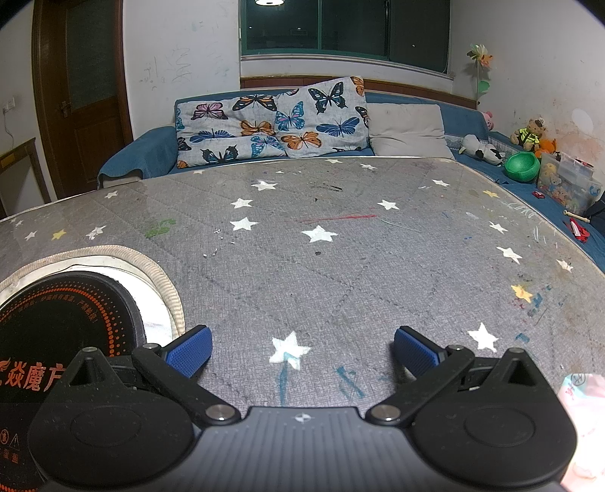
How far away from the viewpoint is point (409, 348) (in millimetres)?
112

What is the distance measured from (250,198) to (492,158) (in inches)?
74.99

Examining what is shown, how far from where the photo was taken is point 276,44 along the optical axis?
6.097ft

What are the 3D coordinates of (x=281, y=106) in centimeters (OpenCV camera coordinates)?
(-12.4, -88.2, 142.3)

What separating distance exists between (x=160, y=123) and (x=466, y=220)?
191.8cm

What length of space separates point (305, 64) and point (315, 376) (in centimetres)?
240.3

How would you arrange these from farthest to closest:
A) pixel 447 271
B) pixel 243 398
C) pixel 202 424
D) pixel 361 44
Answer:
pixel 361 44, pixel 447 271, pixel 243 398, pixel 202 424

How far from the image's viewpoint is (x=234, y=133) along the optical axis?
138.7 cm

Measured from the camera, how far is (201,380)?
0.440 feet

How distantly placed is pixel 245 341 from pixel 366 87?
2.12 meters

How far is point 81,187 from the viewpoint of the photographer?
69.94 inches

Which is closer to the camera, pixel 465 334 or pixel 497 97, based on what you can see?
pixel 465 334

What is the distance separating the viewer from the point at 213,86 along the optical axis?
147.8 centimetres

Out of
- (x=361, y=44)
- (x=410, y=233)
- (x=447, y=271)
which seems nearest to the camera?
(x=447, y=271)

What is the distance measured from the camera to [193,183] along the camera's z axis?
1.088ft

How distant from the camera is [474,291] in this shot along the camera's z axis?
18.8cm

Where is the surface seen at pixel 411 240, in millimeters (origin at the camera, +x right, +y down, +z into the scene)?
(99, -19, 241)

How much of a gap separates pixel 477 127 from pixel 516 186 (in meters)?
0.76

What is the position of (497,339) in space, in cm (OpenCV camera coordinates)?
(13.1, 5.2, 15.0)

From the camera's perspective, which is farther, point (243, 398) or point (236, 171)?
point (236, 171)

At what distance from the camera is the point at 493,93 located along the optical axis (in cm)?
162.0

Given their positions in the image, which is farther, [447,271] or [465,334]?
[447,271]

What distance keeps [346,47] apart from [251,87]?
111.2 centimetres
